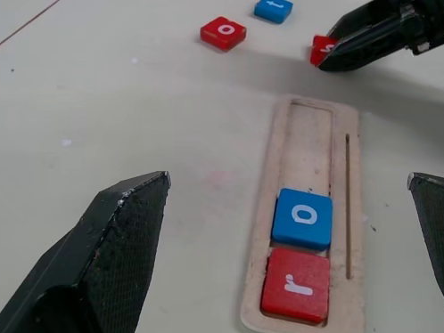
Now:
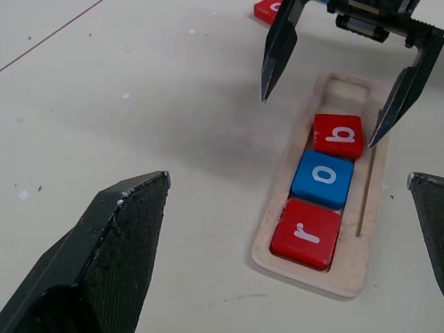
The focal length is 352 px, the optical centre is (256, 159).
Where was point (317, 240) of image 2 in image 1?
[310, 292]
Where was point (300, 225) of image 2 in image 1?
[289, 277]
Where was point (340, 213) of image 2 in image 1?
[326, 255]
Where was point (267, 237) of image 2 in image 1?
[256, 295]
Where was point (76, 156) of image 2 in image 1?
[13, 226]
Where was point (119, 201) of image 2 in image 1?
on the gripper
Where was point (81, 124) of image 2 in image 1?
[15, 184]
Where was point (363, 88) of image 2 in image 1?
[326, 112]
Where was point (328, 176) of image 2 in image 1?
[308, 216]
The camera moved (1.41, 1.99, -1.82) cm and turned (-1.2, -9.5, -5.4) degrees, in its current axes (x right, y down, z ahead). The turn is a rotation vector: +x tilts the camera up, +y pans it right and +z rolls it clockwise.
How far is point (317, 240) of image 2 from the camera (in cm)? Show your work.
In image 1: (310, 292)
Lens distortion: small
Without the rotation = (310, 292) rotated by (1.2, 9.5, 5.4) degrees = (358, 296)
Disparity in y = 296 - 240 = 56 px
Pixels from centre = 296 - 159 = 137 px
Depth = (focal length * move down - pixels from centre * move ahead) / disparity = (352 * 1.99 - 137 * (-1.82)) / 56 = (700.48 - (-249.34)) / 56 = 949.82 / 56 = 17.0 cm
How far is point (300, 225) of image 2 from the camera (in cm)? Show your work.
In image 1: (289, 277)
Lens distortion: small
Without the rotation = (289, 277) rotated by (1.2, 9.5, 5.4) degrees = (338, 277)
Disparity in y = 277 - 225 = 52 px
Pixels from centre = 277 - 159 = 118 px
Depth = (focal length * move down - pixels from centre * move ahead) / disparity = (352 * 1.99 - 118 * (-1.82)) / 52 = (700.48 - (-214.76)) / 52 = 915.24 / 52 = 17.6 cm
